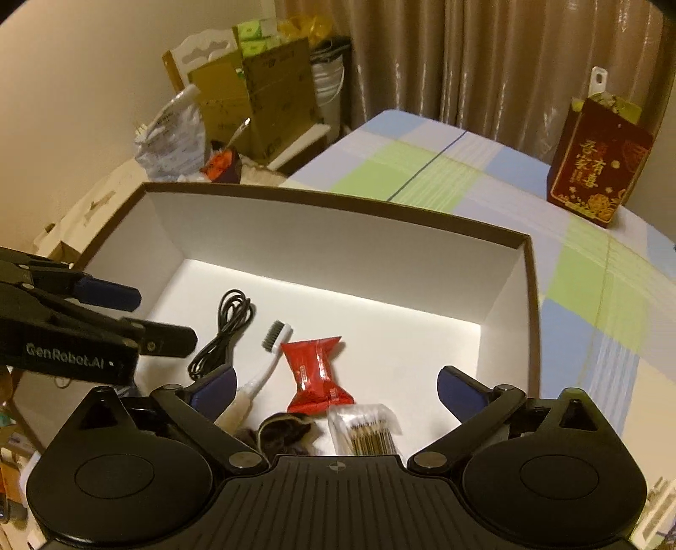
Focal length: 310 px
distance camera to the surface at x=214, y=52 - 938 millimetres.
the surface at x=208, y=213 / the surface at x=154, y=250 distance - 90 millimetres.
the surface at x=246, y=70 distance from lens - 743 millimetres.
the surface at x=208, y=213 distance from lens - 261 millimetres.
measured depth of the surface at x=318, y=161 - 436 millimetres.
nearest pick (the surface at x=124, y=408, the surface at x=154, y=250) - The surface at x=124, y=408.
estimated depth of the surface at x=358, y=204 - 206 millimetres.
